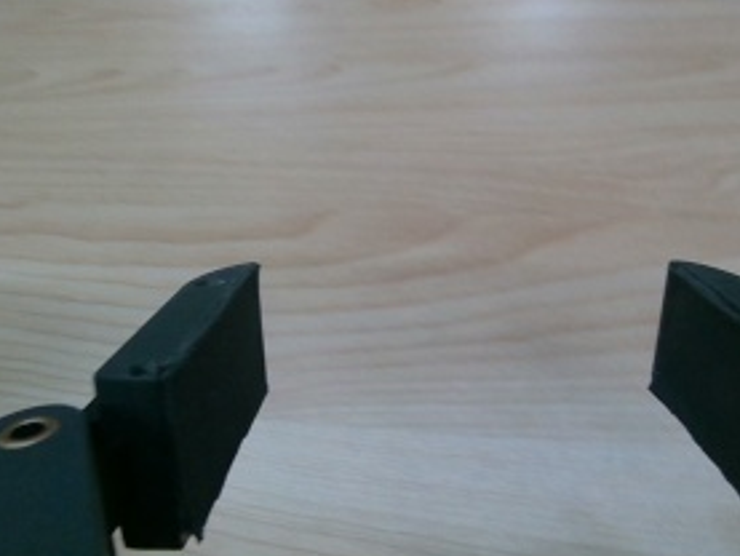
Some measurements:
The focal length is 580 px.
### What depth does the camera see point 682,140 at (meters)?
approximately 0.225 m

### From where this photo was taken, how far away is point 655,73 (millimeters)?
approximately 252 mm

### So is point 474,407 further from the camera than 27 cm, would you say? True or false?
false

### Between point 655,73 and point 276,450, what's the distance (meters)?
approximately 0.226 m

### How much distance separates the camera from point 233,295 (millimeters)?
approximately 87 mm

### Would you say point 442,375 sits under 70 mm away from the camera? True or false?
false

